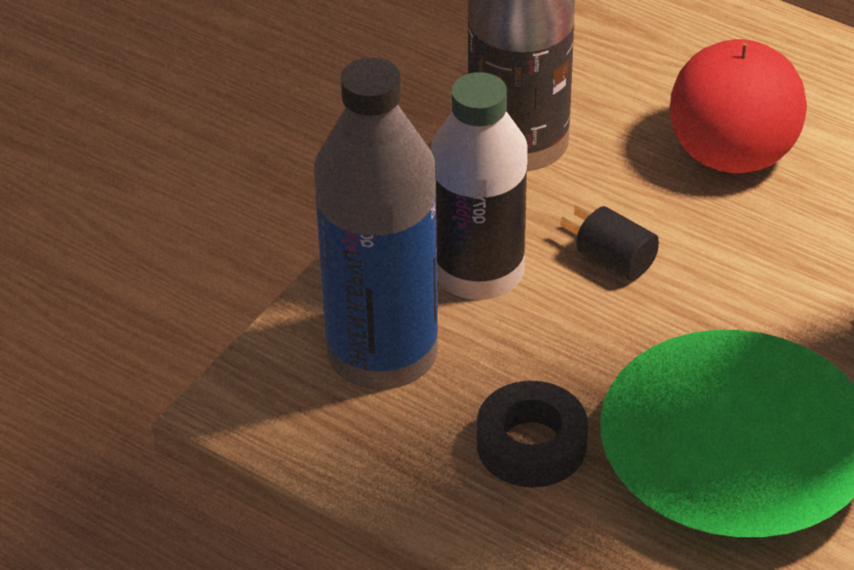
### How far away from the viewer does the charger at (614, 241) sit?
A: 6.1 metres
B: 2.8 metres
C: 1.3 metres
C

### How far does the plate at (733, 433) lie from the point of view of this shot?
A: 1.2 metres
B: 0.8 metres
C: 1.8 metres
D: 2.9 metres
A

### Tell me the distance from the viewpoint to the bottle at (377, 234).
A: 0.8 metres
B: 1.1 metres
B

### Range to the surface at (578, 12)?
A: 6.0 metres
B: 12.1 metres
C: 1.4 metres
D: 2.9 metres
C

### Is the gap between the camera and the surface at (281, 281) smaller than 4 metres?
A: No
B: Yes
B

